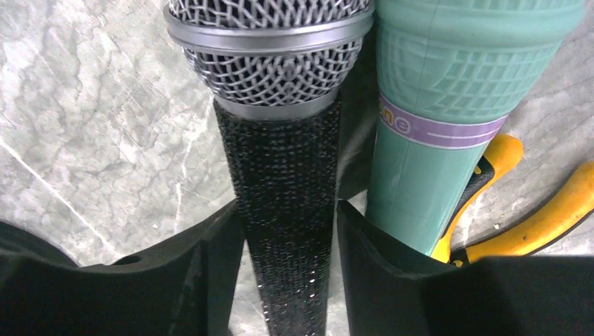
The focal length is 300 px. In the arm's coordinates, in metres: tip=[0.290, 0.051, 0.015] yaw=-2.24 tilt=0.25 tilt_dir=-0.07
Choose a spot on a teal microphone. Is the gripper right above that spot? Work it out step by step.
Teal microphone: pixel (466, 50)
Where the gripper would land: (290, 204)
Error right in the image ≈ 0.049 m
Error up in the image ≈ 0.085 m
Image right, in the arm's axes = (cos(yaw), sin(yaw)) = (cos(-2.24), sin(-2.24)) = (-0.620, -0.784)
Image up, in the arm's axes = (-sin(yaw), cos(yaw)) = (0.784, -0.620)
Move = error right · image right + error up · image up = 0.049 · (-0.620, -0.784) + 0.085 · (0.784, -0.620) = (0.036, -0.091) m
Target = tip + move = (0.290, 0.051) + (0.036, -0.091) = (0.326, -0.040) m
Distance to move = √(0.036² + (-0.091)²) = 0.098 m
Lined up (within 0.02 m)? 0.098 ≥ 0.02, so no
